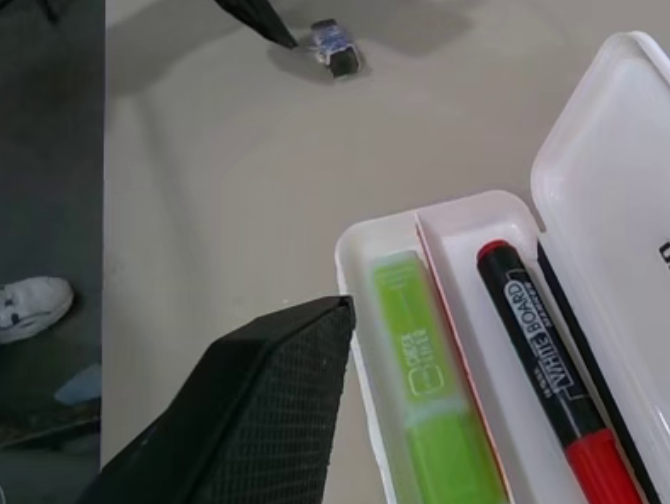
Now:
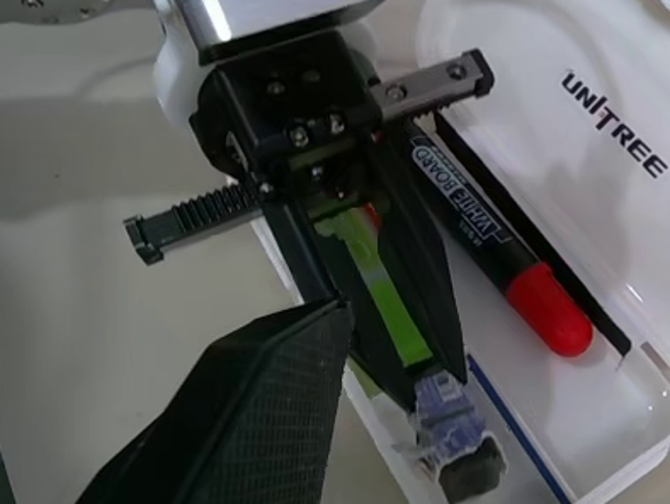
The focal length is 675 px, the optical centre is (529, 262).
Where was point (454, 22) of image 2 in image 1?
[570, 163]
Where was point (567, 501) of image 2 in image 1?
out of view
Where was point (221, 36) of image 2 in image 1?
moved
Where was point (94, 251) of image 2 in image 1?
[216, 333]
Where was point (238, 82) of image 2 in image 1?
moved
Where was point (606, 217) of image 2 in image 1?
out of view
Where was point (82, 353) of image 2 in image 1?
hidden
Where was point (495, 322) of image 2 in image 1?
[549, 483]
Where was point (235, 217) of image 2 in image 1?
hidden
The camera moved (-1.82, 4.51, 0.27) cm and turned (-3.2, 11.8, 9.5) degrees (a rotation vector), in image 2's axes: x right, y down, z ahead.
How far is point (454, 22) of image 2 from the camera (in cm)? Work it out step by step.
Same point in image 1: (570, 163)
Lens distortion: small
With the camera's turn undone = (570, 163) rotated by (3.2, -11.8, -9.5) degrees = (410, 129)
Disparity in y = 129 − 22 = 107 px
Pixels from centre = 129 − 262 = -133 px
Depth = (focal length × move down − pixels from centre × move ahead) / disparity = (675 × 4.51 − (-133) × 0.27) / 107 = (3044.25 − (-35.91)) / 107 = 3080.16 / 107 = 28.8 cm
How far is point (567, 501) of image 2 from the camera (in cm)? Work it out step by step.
Same point in image 1: out of view, so can't triangulate
Estimated depth ≈ 20.0 cm
